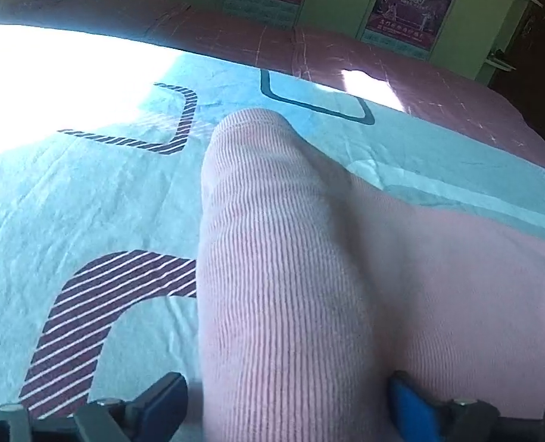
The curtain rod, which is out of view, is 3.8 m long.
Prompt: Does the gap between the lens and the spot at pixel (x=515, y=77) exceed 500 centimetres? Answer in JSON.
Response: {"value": false}

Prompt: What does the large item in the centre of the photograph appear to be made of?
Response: Ribbed knit fabric

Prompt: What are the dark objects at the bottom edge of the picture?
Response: The gripper's fingers

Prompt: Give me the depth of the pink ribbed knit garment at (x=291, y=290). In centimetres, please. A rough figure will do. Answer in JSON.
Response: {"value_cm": 13}

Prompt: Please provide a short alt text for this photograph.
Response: A pink ribbed cloth item lies on a light blue patterned sheet in front of a gripper.

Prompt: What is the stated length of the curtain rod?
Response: 3.8 m

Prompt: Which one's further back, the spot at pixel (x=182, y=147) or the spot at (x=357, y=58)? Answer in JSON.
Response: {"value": "spot at (x=357, y=58)"}

